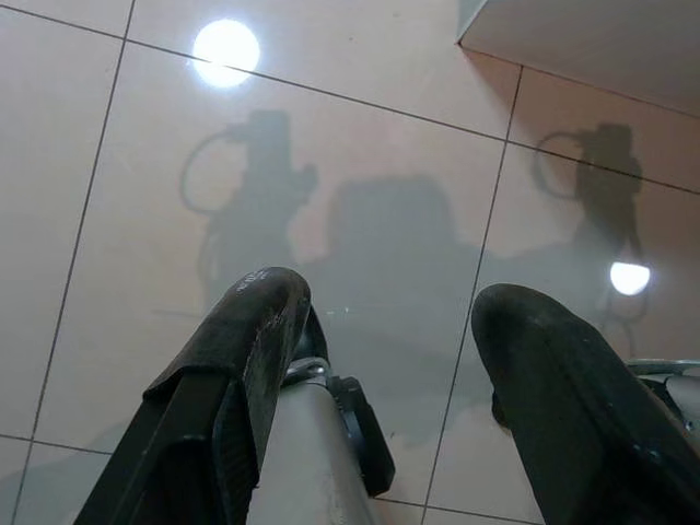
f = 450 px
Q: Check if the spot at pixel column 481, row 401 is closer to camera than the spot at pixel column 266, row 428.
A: no
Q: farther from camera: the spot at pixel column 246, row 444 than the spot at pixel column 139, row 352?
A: no
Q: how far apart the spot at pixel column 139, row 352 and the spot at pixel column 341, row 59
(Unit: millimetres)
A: ~509 millimetres
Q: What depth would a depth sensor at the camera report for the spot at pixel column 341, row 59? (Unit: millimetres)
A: ~627 millimetres
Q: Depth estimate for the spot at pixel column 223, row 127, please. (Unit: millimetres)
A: ~613 millimetres
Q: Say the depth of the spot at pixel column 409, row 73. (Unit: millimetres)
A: ~640 millimetres
